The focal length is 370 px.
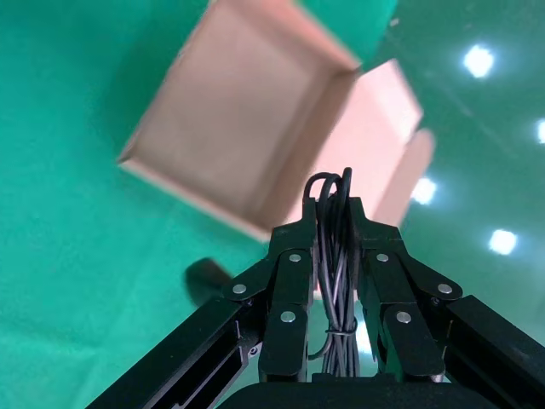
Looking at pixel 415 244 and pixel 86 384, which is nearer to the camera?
pixel 86 384

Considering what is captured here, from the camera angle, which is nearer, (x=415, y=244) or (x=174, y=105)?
(x=174, y=105)

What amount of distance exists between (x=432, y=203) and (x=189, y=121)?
0.41 m

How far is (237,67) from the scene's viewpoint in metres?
0.42

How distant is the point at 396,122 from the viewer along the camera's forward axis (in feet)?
1.70

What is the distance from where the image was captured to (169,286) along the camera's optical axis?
417 mm

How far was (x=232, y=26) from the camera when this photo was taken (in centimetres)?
40.8

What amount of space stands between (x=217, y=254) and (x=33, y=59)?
250 mm

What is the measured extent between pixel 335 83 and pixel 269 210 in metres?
0.18

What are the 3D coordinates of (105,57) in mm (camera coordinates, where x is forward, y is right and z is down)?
(363, -155, -137)

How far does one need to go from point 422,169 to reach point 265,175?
27.2 cm

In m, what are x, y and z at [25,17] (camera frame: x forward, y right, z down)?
(0.335, -0.207, -0.157)

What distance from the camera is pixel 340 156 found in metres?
0.48

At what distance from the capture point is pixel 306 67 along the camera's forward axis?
45.2 centimetres

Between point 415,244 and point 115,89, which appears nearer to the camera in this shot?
point 115,89

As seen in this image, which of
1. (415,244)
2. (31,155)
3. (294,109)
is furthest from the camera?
(415,244)

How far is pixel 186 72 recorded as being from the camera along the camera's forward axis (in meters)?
0.39

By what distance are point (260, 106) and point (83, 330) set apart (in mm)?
297

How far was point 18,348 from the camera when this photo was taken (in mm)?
364

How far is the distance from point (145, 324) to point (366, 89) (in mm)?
381

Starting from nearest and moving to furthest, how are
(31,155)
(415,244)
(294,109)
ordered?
1. (31,155)
2. (294,109)
3. (415,244)

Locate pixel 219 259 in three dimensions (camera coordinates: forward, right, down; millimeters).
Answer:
(438, -60, 64)

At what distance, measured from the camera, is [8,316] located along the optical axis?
358 mm
